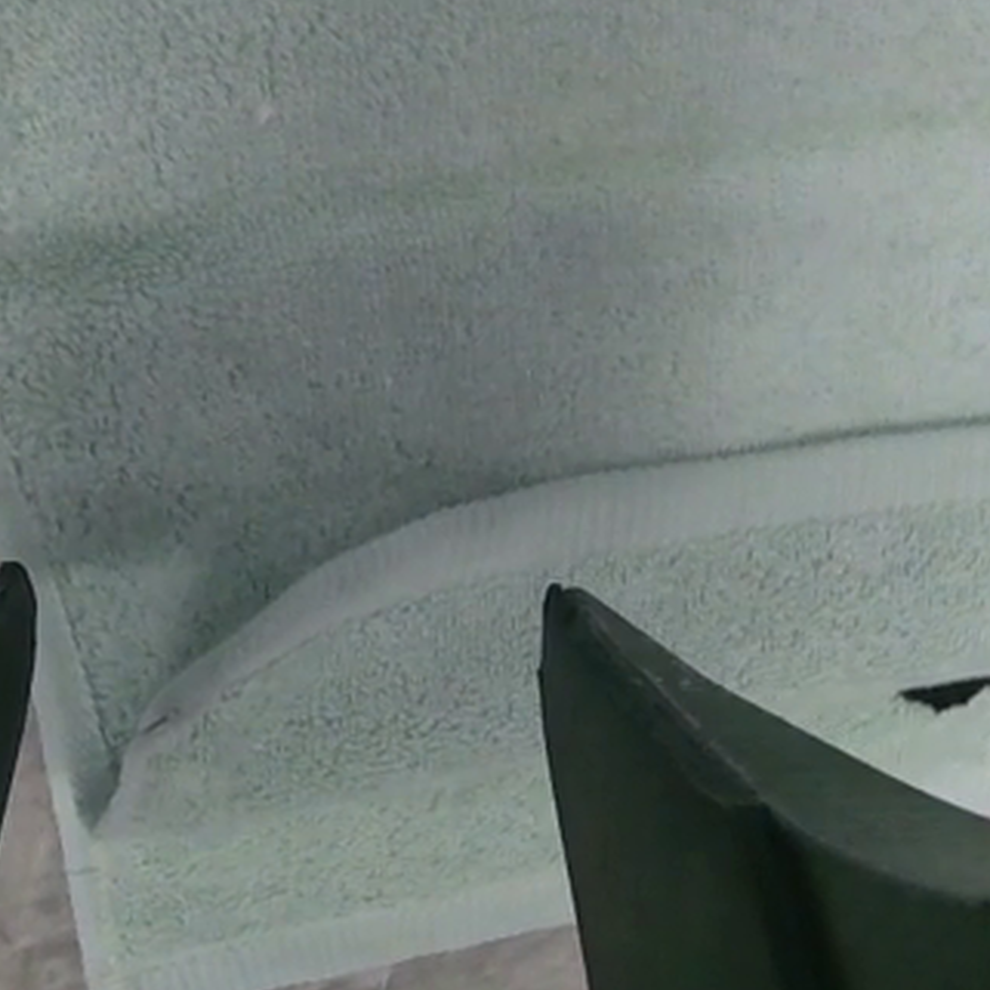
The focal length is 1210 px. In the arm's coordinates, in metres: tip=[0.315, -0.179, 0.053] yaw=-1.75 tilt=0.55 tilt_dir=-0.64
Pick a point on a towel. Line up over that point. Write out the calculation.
Towel: at (701, 171)
Where the gripper would land: (226, 478)
Gap right in the picture ~ 0.073 m
Gap up in the picture ~ 0.045 m
Picture right, in the arm's axes = (cos(yaw), sin(yaw)) = (cos(-1.75), sin(-1.75)) = (-0.178, -0.984)
Picture up, in the arm's axes = (-sin(yaw), cos(yaw)) = (0.984, -0.178)
Move = gap right * picture right + gap up * picture up = 0.073 * (-0.178, -0.984) + 0.045 * (0.984, -0.178) = (0.031, -0.080) m
Goal = tip + move = (0.315, -0.179) + (0.031, -0.080) = (0.346, -0.259) m
Distance to move = sqrt(0.031**2 + (-0.080)**2) = 0.086 m
Lined up to begin with (within 0.02 m)? 0.086 >= 0.02, so no
